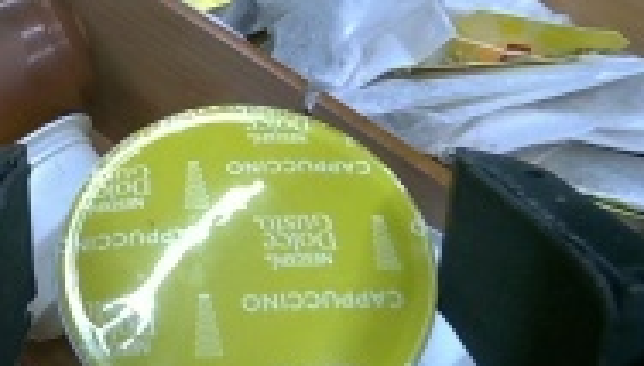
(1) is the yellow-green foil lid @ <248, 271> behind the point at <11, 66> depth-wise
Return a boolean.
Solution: false
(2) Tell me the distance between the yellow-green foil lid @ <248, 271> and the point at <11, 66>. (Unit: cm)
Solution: approx 7.6 cm
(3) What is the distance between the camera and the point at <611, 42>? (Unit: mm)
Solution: Around 152 mm.
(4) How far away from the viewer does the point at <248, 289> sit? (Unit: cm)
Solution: 9.1 cm or so.
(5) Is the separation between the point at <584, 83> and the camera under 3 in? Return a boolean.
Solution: false
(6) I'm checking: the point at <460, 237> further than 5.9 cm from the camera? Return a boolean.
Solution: true
